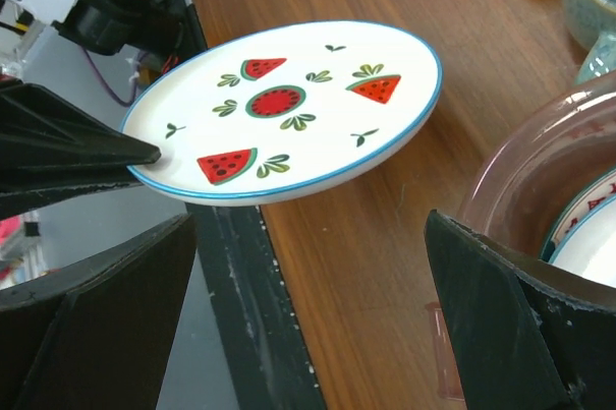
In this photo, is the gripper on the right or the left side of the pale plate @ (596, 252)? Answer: left
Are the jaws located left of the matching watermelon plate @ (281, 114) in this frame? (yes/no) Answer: No.
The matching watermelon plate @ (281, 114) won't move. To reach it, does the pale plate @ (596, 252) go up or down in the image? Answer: up
